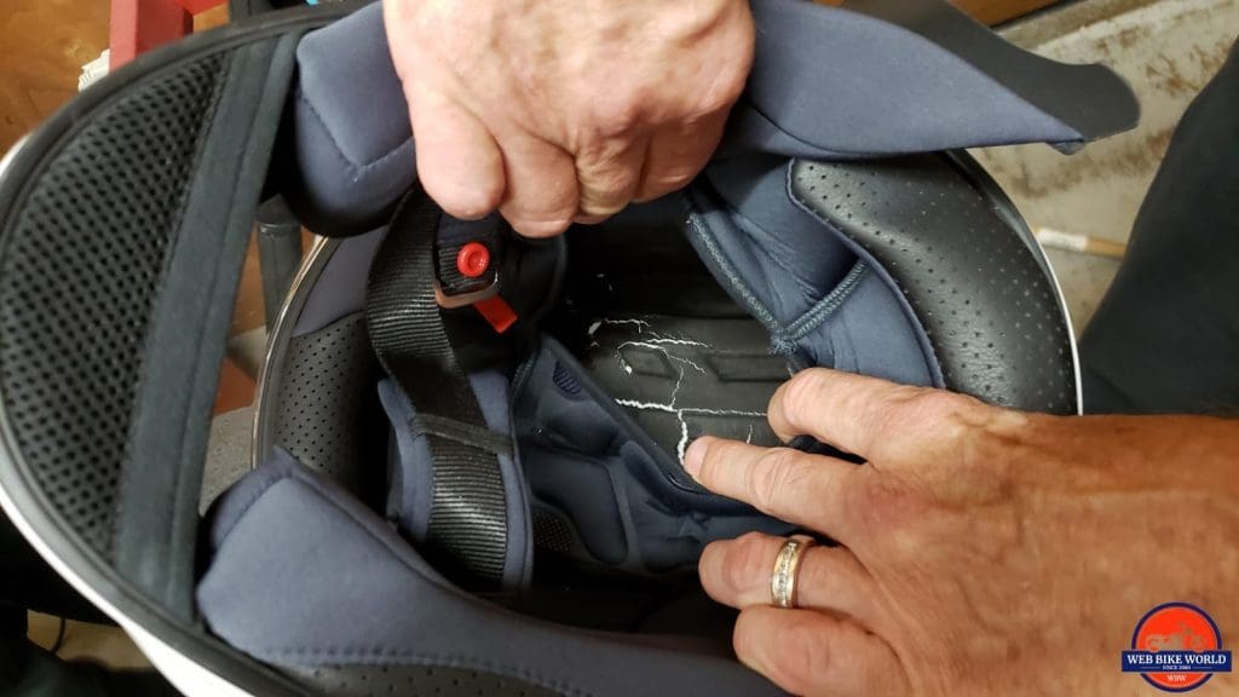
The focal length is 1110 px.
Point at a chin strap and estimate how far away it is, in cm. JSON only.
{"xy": [441, 399], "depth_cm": 41.0}
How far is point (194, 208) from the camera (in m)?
0.303
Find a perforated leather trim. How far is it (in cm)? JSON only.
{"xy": [952, 275], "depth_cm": 35.5}
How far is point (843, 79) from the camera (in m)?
0.333
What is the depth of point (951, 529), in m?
0.323
